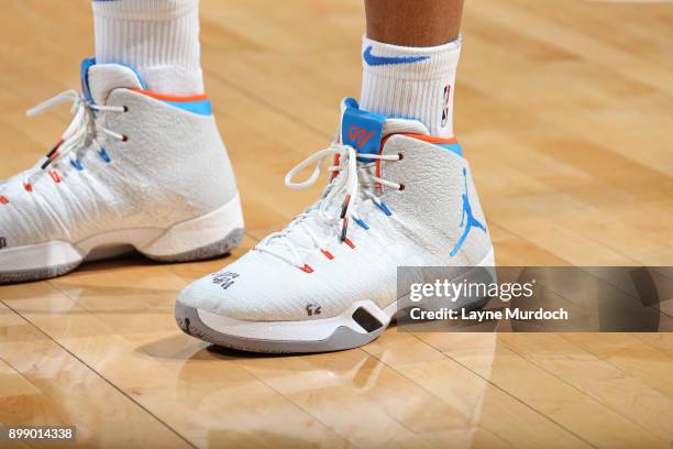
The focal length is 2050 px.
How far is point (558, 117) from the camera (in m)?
2.637
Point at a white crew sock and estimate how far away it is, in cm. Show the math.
Location: (410, 83)
Endpoints: (362, 64), (452, 98)
Span in the image = √((452 − 362)² + (98 − 64)²) = 96 px
Real span ≈ 9.2 cm
Distance = focal length × real span ÷ span in the image = 2050 × 9.2 ÷ 96 = 196.5 cm
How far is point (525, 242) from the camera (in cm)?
220.6
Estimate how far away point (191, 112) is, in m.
2.097
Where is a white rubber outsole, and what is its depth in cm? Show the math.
Location: (298, 331)
Endpoints: (188, 333), (481, 305)
Span in the image = √((481 − 188)² + (333 − 305)²) = 294 px
Real span ≈ 27.3 cm
Distance = focal length × real span ÷ span in the image = 2050 × 27.3 ÷ 294 = 190.4 cm
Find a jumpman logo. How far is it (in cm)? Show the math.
Location: (466, 219)
Endpoints: (452, 256), (466, 171)
Span in the image = √((466 − 452)² + (256 − 171)²) = 86 px
Real span ≈ 8.5 cm
Distance = focal length × real span ÷ span in the image = 2050 × 8.5 ÷ 86 = 202.6 cm
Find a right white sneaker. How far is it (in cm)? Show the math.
Location: (348, 244)
Endpoints: (211, 341), (464, 159)
Span in the image = √((464 − 211)² + (341 − 159)²) = 312 px
Real span ≈ 29.7 cm
Distance = focal length × real span ÷ span in the image = 2050 × 29.7 ÷ 312 = 195.1 cm
